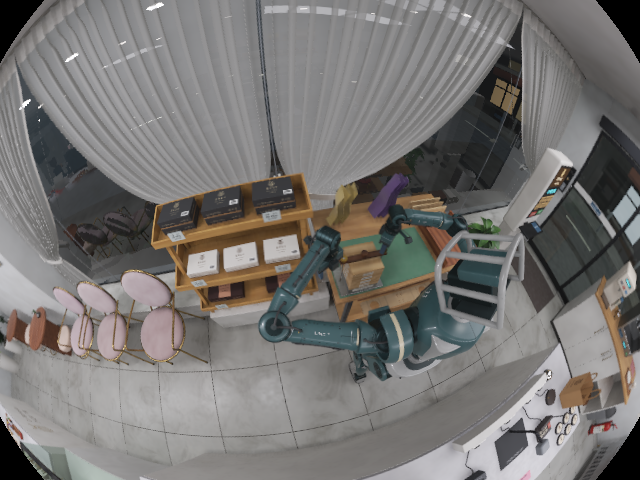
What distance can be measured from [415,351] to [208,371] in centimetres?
173.1

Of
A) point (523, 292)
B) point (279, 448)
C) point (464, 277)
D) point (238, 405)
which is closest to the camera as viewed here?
point (464, 277)

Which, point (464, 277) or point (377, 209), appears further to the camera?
point (377, 209)

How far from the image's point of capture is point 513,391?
67.9 cm

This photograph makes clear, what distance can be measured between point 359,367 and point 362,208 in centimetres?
106.8

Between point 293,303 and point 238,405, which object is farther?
point 238,405

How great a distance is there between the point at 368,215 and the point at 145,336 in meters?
1.90

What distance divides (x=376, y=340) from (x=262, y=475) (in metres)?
1.12

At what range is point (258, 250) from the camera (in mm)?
1361

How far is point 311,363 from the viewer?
5.236 ft

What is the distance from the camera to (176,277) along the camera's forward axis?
1165mm

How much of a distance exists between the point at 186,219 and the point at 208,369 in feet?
4.44

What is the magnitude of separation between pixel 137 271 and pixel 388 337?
4.913 ft

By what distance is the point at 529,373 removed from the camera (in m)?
0.73

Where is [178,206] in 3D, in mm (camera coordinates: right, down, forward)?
(-771, -183, 1021)

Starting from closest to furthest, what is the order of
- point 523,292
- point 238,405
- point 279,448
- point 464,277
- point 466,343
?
point 464,277
point 466,343
point 279,448
point 238,405
point 523,292

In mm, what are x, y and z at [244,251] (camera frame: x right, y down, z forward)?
(-460, 70, 1288)

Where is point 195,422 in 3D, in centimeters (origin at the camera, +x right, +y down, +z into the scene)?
(-104.5, 153.2, 118.4)

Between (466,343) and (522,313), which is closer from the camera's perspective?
(466,343)

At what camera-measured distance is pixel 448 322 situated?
1.653ft

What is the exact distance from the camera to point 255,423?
1.26 m

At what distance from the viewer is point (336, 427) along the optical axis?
1259mm

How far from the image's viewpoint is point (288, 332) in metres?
0.53
